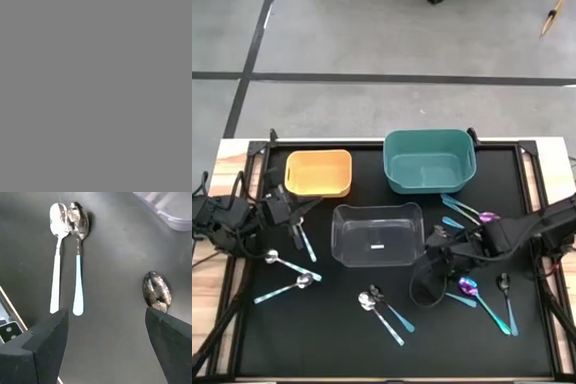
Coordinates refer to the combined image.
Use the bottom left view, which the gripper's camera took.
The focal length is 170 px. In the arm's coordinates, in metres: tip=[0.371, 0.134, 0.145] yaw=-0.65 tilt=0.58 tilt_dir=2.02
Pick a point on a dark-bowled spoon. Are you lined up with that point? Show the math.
Dark-bowled spoon: pixel (157, 292)
Spot straight below the gripper: (155, 291)
Error right in the image ≈ 0.002 m
Error up in the image ≈ -0.001 m
Image right, in the arm's axes = (cos(yaw), sin(yaw)) = (cos(-0.65), sin(-0.65)) = (0.796, -0.605)
Image up, in the arm's axes = (-sin(yaw), cos(yaw)) = (0.605, 0.796)
Move = error right × image right + error up × image up = 0.002 × (0.796, -0.605) + (-0.001) × (0.605, 0.796) = (0.001, -0.002) m
New position = tip + move = (0.371, 0.134) + (0.001, -0.002) = (0.372, 0.132) m
Length of the move = √(0.001² + (-0.002)²) = 0.002 m
Lined up (within 0.02 m)? 0.002 < 0.02, so yes
